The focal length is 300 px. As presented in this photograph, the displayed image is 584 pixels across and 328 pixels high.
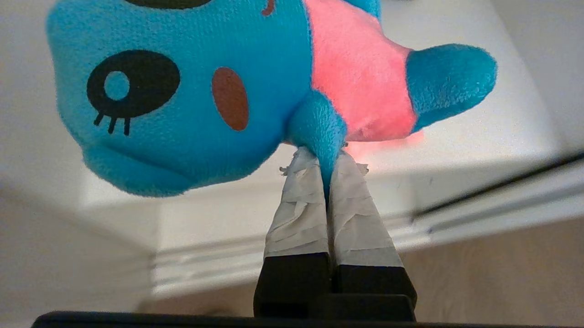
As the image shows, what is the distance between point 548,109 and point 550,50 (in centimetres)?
10.7

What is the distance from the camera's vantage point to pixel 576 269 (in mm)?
1094

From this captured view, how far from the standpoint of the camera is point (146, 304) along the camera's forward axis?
0.67 meters

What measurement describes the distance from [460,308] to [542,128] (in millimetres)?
668

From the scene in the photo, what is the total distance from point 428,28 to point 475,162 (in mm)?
284

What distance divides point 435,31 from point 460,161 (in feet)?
0.92

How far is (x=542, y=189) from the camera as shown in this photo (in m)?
0.55

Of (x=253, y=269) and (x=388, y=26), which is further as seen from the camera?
(x=253, y=269)

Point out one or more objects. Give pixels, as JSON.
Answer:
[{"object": "teal-blue plush toy", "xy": [191, 100]}]

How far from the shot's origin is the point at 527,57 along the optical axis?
58.0cm

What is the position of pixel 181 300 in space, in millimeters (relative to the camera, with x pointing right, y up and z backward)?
(-287, -347, -768)

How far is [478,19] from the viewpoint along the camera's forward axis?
61.3cm

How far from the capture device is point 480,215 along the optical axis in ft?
2.48

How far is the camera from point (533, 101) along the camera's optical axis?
546 mm

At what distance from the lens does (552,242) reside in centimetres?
112.4

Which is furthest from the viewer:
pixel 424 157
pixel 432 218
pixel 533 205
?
pixel 432 218

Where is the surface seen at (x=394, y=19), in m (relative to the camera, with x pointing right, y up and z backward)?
(0.196, 0.283, -0.558)

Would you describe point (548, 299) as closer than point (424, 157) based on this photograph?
No
